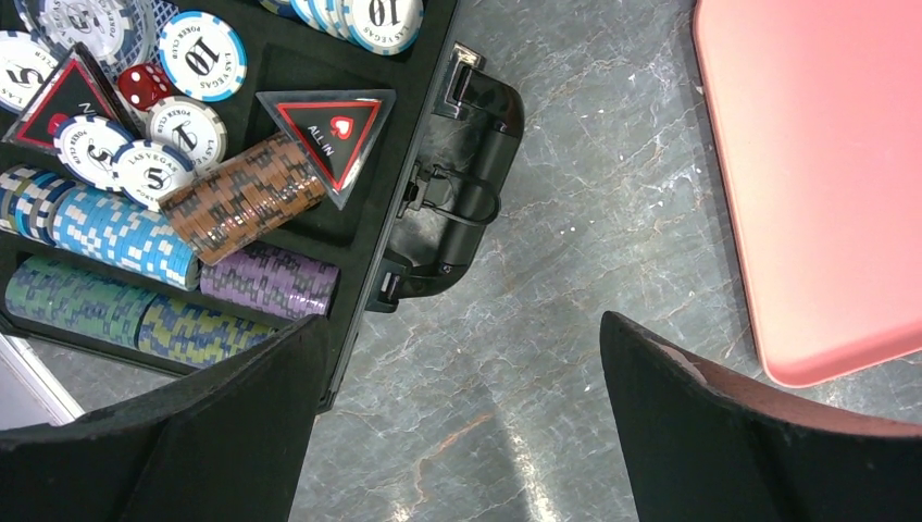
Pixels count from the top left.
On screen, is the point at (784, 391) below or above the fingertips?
below
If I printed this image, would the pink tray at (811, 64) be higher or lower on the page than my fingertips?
higher
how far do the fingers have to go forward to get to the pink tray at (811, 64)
194 millimetres
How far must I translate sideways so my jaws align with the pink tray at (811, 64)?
214 millimetres to the right
